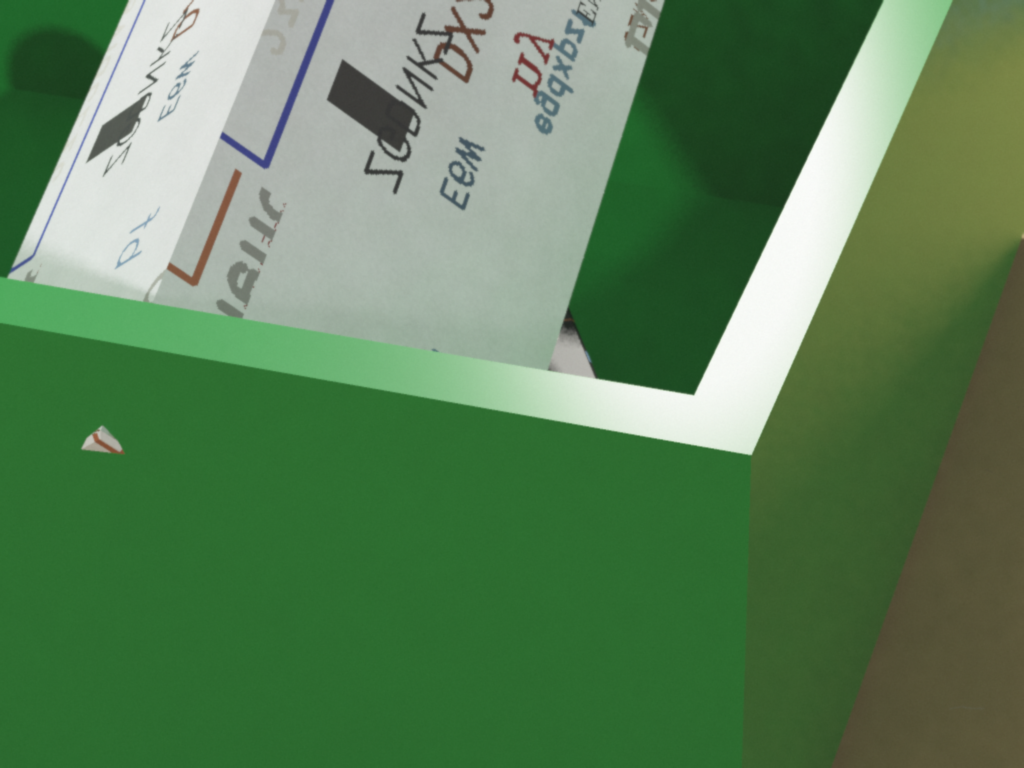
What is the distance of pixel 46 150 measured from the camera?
0.749 m

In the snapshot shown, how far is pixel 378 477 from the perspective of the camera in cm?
47.3

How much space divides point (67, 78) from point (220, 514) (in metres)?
0.301

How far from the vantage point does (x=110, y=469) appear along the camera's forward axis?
49.0 cm

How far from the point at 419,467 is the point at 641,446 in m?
0.036

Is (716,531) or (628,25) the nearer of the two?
(716,531)

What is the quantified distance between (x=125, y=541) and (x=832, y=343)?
0.382 feet

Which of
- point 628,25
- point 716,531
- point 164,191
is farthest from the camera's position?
point 628,25

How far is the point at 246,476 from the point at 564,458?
5.3 cm

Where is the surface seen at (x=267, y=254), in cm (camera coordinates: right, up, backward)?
(-4.0, 2.1, -51.5)

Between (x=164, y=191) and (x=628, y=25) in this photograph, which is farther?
(x=628, y=25)

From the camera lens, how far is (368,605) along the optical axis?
488 millimetres

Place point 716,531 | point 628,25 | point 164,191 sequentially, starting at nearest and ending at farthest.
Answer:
point 716,531
point 164,191
point 628,25

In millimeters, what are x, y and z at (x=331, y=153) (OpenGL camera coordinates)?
(-31, 39, -530)

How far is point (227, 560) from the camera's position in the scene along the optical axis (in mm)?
493

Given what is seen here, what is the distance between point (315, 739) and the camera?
509mm

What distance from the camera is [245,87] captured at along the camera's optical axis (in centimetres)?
52.3

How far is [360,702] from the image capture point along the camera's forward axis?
0.501 metres

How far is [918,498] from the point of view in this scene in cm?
62.3

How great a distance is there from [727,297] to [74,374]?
0.790 ft

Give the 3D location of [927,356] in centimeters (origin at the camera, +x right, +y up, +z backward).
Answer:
(8.0, 0.5, -60.2)

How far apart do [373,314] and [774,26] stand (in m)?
0.201

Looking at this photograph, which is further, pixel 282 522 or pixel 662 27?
pixel 662 27
